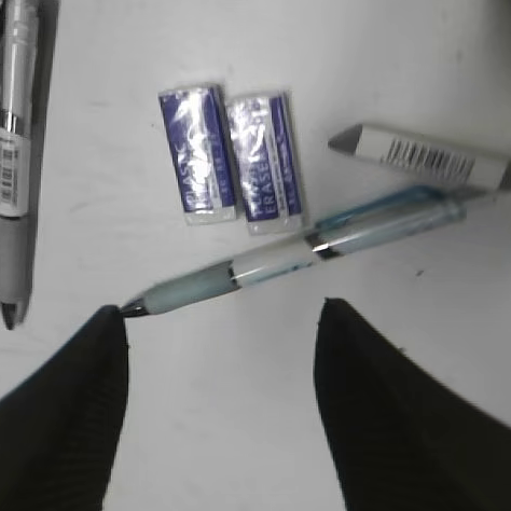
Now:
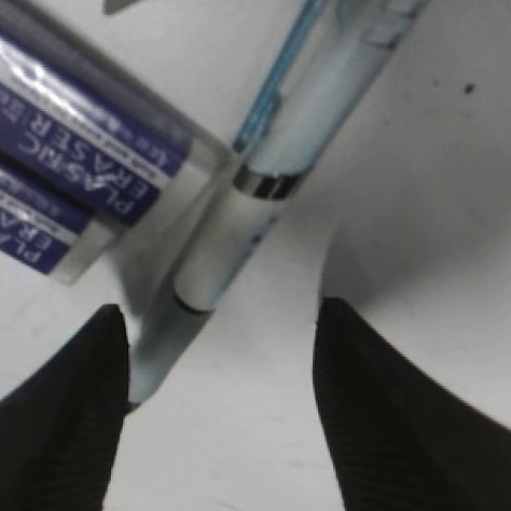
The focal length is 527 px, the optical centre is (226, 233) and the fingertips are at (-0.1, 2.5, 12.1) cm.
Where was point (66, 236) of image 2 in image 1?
[216, 203]
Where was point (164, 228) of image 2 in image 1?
[262, 231]
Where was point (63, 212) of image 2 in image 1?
[227, 191]
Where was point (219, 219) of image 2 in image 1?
[285, 247]
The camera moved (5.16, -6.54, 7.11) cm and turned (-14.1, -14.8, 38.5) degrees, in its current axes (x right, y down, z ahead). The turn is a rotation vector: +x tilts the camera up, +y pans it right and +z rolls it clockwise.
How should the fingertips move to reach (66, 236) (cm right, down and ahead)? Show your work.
Match in image 1: (216, 203)
Lens distortion: small
With the camera's turn undone = (216, 203) rotated by (14.1, 14.8, -38.5) degrees = (285, 43)
Shift in x = 285 - 66 = 219 px
Pixels from centre = 285 - 226 = 59 px
Depth = (focal length * move right - pixels from centre * move ahead) / shift = (527 * 5.16 - 59 * 7.11) / 219 = (2719.32 - 419.49) / 219 = 2299.83 / 219 = 10.5 cm
Right of the camera = (x - centre x) * depth / focal length = (66 - 226) * 10.5 / 527 = -3.2 cm
Down from the camera = (y - centre y) * depth / focal length = (236 - 233) * 10.5 / 527 = 0.1 cm
Offset = (right, down, depth) - fingertips = (-3.2, 0.1, 10.5) - (-0.1, 2.5, 12.1) = (-3.1, -2.4, -1.6) cm
Is that point where the fingertips would close? no
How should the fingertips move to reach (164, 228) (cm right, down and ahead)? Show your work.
Match in image 1: (262, 231)
Lens distortion: small
With the camera's turn undone = (262, 231) rotated by (14.1, 14.8, -38.5) degrees = (343, 33)
Shift in y = 33 - 228 = -195 px
Pixels from centre = 33 - 233 = -200 px
Depth = (focal length * move down - pixels from centre * move ahead) / shift = (527 * (-6.54) - (-200) * 7.11) / (-195) = (-3446.58 - (-1422)) / (-195) = -2024.58 / (-195) = 10.4 cm
Right of the camera = (x - centre x) * depth / focal length = (164 - 226) * 10.4 / 527 = -1.2 cm
Down from the camera = (y - centre y) * depth / focal length = (228 - 233) * 10.4 / 527 = -0.1 cm
Offset = (right, down, depth) - fingertips = (-1.2, -0.1, 10.4) - (-0.1, 2.5, 12.1) = (-1.1, -2.6, -1.7) cm
Is that point where the fingertips would close? no
